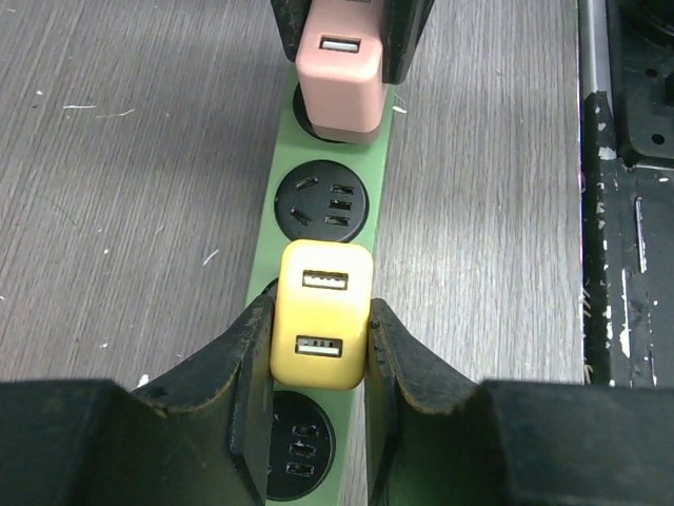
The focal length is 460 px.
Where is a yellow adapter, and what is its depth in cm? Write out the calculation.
Position in the image: (325, 278)
Edge pixels: (315, 387), (329, 242)
Size in pixels = sqrt((329 - 315)^2 + (387 - 242)^2) = 146 px
Actual size ≈ 3.9 cm
Distance = focal length * actual size / size in pixels = 460 * 3.9 / 146 = 12.3 cm
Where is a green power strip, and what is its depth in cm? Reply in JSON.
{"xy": [300, 148], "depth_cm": 18.3}
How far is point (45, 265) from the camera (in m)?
0.215
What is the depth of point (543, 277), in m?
0.213
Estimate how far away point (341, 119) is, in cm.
15.8
